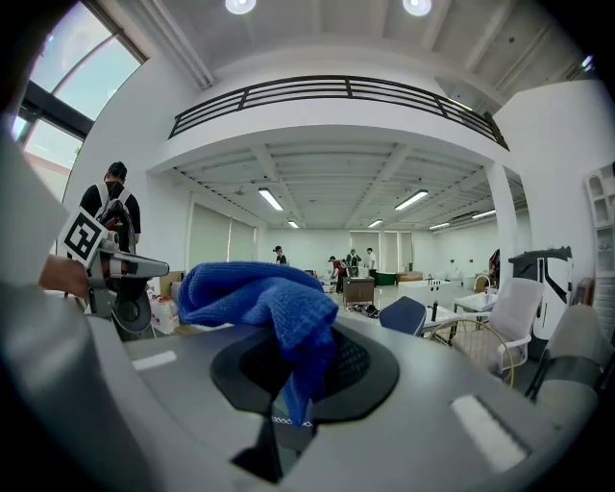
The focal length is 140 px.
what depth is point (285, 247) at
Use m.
approx. 5.436 metres

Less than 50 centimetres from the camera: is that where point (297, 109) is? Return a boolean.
false

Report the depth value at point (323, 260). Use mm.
approx. 5250 millimetres

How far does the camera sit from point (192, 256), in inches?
approx. 107.4 inches

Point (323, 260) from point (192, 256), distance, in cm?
approx. 402.6 centimetres

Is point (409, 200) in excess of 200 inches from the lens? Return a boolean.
false

